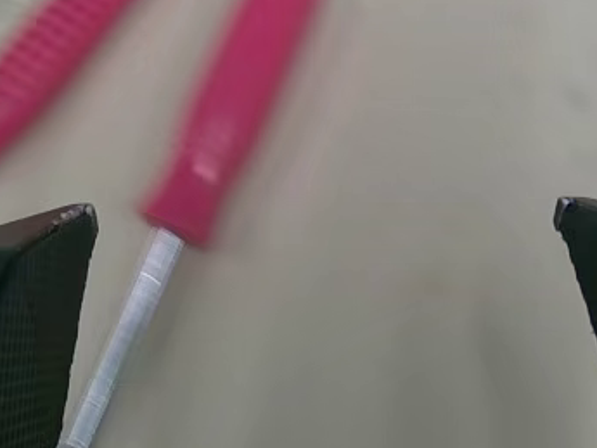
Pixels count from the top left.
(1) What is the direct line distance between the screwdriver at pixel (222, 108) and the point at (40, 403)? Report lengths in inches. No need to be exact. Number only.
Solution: 4
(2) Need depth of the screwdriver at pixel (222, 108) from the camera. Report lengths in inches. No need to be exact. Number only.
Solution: 6
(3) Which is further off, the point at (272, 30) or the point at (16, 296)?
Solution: point at (272, 30)
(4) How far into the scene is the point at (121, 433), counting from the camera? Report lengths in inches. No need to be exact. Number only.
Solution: 6
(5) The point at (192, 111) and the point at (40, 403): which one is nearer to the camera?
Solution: point at (40, 403)
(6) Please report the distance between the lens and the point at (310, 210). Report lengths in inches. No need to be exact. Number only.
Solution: 6
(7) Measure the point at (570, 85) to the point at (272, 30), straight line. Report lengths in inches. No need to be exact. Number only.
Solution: 3
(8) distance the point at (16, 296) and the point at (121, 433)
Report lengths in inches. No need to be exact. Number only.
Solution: 3
